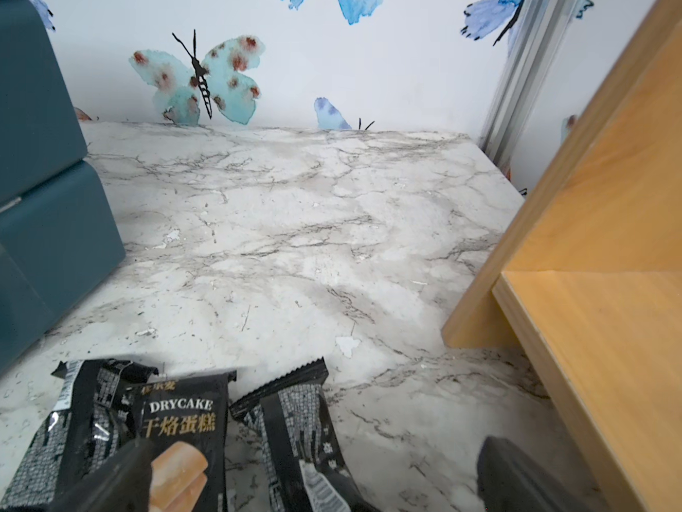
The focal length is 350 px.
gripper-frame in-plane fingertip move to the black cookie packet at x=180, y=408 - 6 centimetres left / 4 centimetres down
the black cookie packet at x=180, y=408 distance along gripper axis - 5 centimetres
